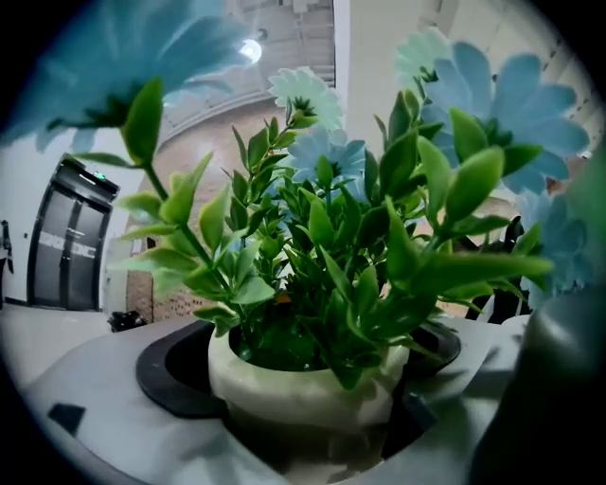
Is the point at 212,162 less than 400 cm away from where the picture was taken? yes
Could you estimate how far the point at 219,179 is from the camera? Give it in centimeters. 205.7 cm
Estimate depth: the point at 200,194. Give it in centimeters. 203.4 cm
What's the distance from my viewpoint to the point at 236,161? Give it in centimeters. 211.6 cm
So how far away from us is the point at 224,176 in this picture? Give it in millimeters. 2058 mm
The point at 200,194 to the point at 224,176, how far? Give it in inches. 20.8 in
